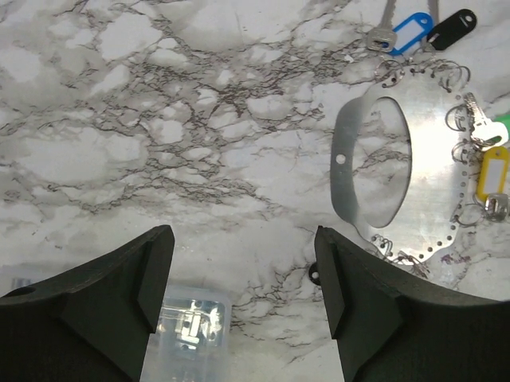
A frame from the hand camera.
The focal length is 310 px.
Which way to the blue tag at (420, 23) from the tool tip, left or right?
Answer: I'm going with right.
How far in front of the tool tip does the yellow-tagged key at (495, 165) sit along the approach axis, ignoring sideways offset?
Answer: Close to 11.0 centimeters.
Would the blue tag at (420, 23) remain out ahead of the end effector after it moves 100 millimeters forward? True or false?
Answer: True.
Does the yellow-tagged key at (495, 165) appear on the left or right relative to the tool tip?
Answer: The answer is right.
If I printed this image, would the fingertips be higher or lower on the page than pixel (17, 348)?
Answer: In the image, the fingertips appear higher than pixel (17, 348).
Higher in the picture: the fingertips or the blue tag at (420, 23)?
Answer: In the picture, the blue tag at (420, 23) appears higher than the fingertips.
